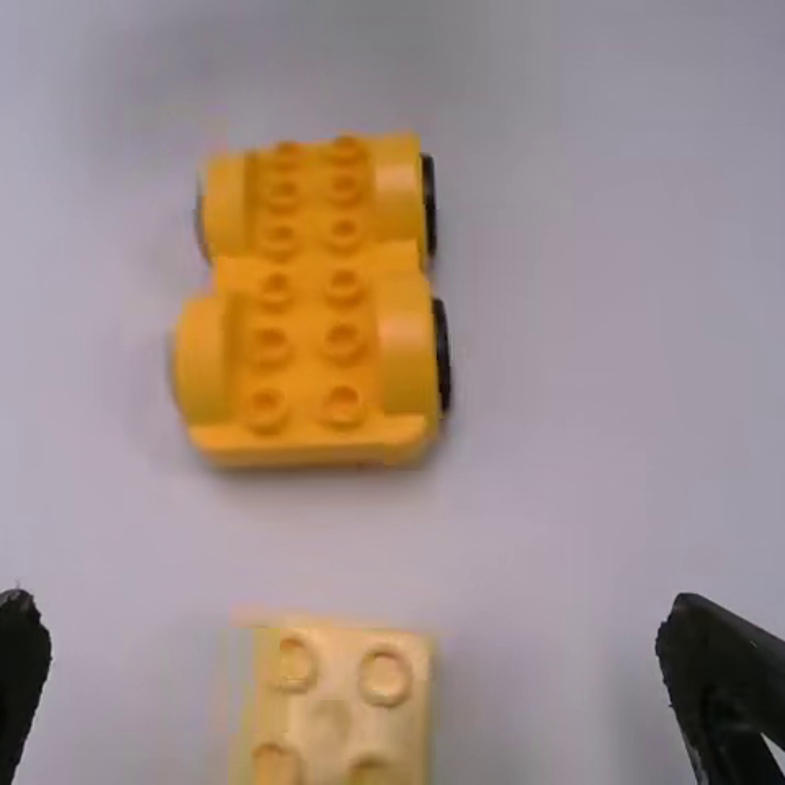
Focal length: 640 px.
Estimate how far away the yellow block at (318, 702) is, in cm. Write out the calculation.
True size: about 3.1 cm
Edge pixels: (246, 699), (431, 709)
Apparent size = sqrt((431 - 246)^2 + (709 - 699)^2) = 185 px
Distance from the camera = focal length * true size / apparent size = 640 * 3.1 / 185 = 10.7 cm
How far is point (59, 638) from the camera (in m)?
0.137
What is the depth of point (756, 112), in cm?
19.1
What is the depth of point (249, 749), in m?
0.104
